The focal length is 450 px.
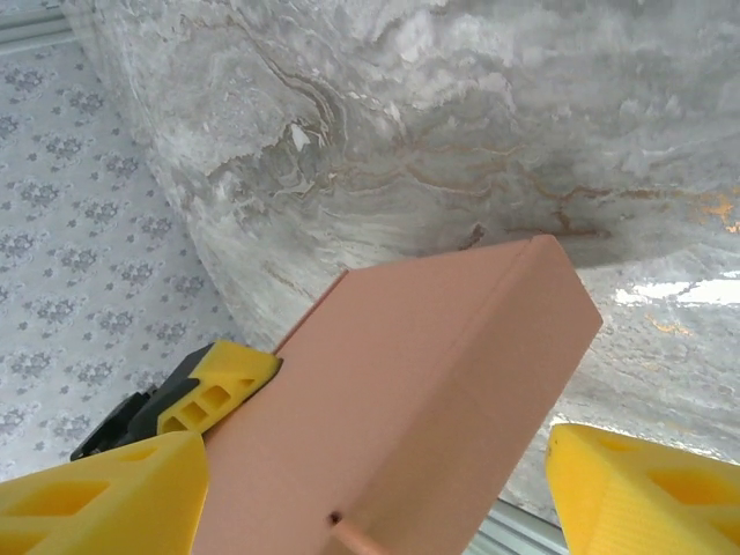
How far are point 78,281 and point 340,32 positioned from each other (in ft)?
2.258

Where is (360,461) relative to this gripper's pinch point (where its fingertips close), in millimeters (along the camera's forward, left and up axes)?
(23, 4, -12)

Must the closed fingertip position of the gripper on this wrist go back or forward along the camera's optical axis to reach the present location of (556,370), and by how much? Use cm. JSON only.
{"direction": "forward", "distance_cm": 4.3}

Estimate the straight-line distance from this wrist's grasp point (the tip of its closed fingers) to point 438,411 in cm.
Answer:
2.9

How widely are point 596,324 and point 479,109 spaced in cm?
9.4

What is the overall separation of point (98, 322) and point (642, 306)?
78.6 cm

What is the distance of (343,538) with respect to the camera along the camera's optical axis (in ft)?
0.343

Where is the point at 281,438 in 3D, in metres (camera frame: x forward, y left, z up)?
(0.159, 0.032, -0.057)

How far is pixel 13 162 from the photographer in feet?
2.274

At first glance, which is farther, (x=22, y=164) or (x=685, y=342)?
(x=22, y=164)

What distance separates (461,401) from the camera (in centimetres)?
12.0

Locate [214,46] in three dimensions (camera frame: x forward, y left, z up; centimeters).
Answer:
(33.8, 11.8, 17.4)

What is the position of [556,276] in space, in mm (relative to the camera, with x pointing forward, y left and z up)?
(138, -57, 0)

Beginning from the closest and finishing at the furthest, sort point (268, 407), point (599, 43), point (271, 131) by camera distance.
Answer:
point (599, 43)
point (268, 407)
point (271, 131)

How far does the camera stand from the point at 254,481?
0.149 metres

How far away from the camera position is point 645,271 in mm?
157

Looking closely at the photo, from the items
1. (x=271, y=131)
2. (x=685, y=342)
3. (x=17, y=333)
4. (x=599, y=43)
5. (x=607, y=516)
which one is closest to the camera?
(x=607, y=516)

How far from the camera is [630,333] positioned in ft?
0.570

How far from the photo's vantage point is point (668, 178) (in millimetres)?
137

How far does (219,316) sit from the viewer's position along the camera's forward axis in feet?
2.689

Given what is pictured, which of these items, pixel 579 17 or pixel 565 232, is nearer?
pixel 579 17

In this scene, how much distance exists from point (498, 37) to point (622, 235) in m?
0.082

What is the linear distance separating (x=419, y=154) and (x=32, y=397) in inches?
29.51

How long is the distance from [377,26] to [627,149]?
0.121 meters

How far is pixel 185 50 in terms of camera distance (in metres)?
0.386

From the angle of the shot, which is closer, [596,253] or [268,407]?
[596,253]

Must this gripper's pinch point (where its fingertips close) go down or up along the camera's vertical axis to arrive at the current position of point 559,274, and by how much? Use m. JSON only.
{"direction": "up", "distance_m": 0.036}
